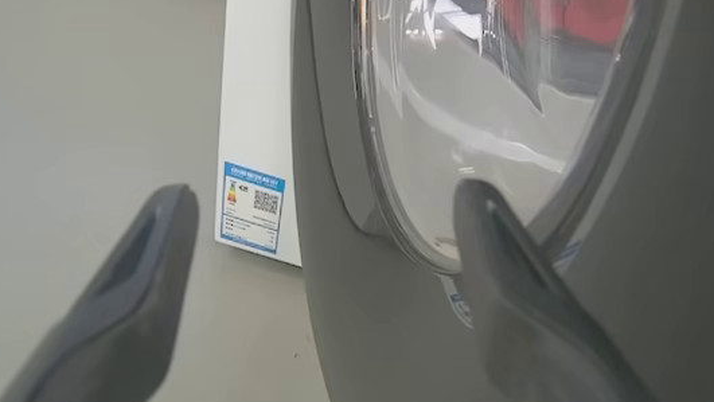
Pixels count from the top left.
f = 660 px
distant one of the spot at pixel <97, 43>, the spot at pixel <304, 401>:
spot at pixel <97, 43>
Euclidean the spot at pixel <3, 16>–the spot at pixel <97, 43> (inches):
7.8
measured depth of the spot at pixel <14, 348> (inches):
24.9
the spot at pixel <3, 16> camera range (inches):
42.3
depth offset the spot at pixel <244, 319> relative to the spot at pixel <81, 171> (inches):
-4.7
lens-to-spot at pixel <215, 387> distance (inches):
25.3
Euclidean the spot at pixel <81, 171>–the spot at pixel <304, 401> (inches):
16.2
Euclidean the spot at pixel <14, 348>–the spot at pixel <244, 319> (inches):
8.7
